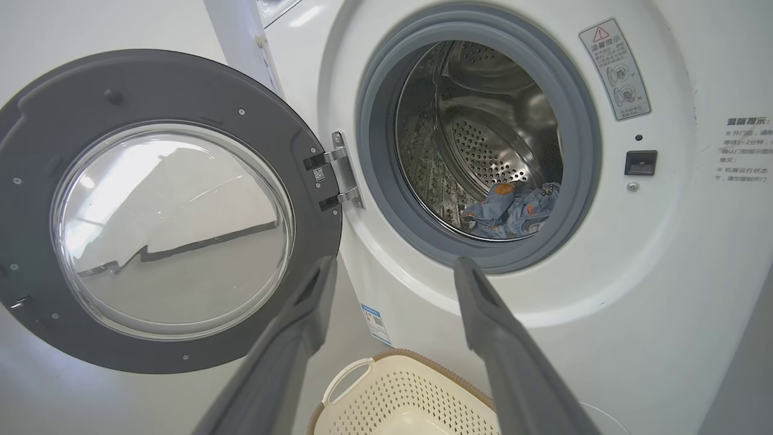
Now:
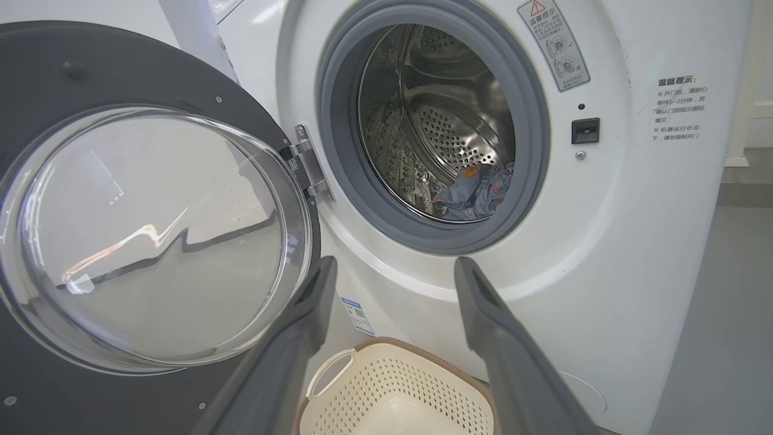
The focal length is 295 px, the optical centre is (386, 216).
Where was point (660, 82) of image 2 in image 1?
[730, 121]
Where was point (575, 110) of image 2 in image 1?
[631, 141]
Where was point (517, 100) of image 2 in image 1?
[569, 125]
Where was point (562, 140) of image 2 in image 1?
[614, 169]
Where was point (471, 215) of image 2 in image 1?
[501, 234]
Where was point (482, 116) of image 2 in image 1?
[518, 131]
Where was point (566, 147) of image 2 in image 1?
[618, 177]
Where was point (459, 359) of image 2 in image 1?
[474, 377]
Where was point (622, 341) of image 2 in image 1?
[658, 380]
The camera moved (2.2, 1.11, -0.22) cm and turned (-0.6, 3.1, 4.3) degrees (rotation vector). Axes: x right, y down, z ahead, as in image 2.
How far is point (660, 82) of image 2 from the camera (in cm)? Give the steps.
In image 1: (730, 121)
Lens distortion: too large to triangulate
Estimated depth ≈ 19.3 cm
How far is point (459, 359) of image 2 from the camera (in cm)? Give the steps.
In image 1: (474, 377)
Lens distortion: small
Without the rotation = (474, 377) rotated by (0.6, -3.1, -4.3) degrees = (468, 364)
Parallax in x = 468 − 459 = 9 px, too small to triangulate
Estimated depth ≈ 50.0 cm
